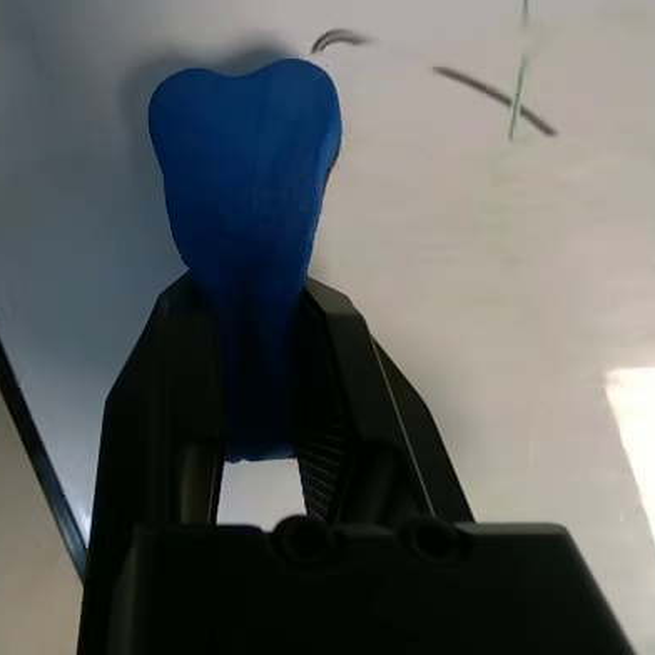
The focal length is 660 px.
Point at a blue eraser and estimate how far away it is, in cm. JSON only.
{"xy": [248, 144], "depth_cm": 12.3}
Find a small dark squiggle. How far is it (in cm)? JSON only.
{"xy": [451, 74], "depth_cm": 13.9}
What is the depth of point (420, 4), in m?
0.135
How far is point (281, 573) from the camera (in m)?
0.062
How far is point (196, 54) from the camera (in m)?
0.141
